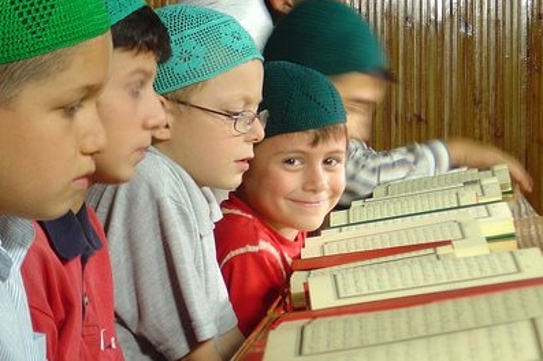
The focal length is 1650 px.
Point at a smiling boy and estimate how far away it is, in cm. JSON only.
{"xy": [283, 188], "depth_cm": 247.6}
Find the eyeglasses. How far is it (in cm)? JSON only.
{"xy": [234, 116], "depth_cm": 229.2}
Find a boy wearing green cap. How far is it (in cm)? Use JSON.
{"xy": [179, 214], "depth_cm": 206.5}
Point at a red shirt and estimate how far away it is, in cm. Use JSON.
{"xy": [77, 316], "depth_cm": 179.6}
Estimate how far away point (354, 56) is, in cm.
299.3
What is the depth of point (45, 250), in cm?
177.7
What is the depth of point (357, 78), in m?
2.993
